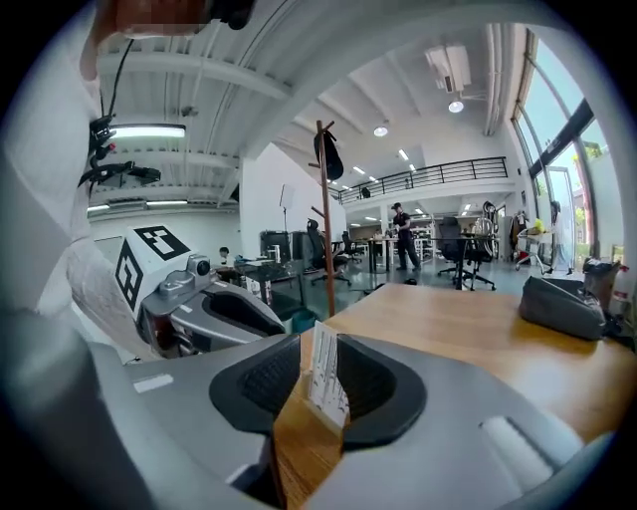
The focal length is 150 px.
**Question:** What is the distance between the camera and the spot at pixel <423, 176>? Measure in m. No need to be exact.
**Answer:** Approximately 4.5 metres.

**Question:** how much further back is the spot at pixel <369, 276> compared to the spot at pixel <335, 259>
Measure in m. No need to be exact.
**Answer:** About 0.4 metres further away.

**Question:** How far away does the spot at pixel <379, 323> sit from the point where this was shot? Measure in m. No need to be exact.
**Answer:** That's 0.4 metres.

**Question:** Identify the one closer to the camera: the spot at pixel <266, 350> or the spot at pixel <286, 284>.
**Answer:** It looks like the spot at pixel <266, 350> is nearer.

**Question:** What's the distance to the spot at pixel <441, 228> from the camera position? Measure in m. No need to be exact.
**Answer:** About 2.4 metres.

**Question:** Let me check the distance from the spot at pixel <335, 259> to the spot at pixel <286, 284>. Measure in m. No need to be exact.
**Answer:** About 1.0 metres.

